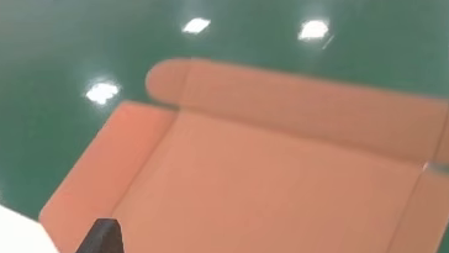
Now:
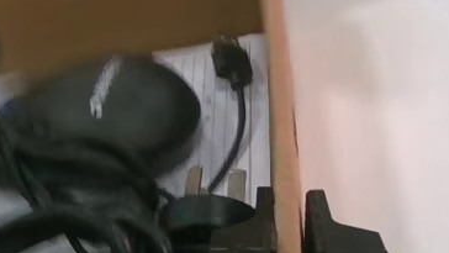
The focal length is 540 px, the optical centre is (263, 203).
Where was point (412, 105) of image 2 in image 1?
out of view
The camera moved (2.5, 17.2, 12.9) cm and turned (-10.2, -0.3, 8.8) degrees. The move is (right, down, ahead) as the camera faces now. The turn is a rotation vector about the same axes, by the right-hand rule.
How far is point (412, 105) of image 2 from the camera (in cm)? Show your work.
In image 1: out of view, so can't triangulate
Estimated depth ≈ 24.2 cm
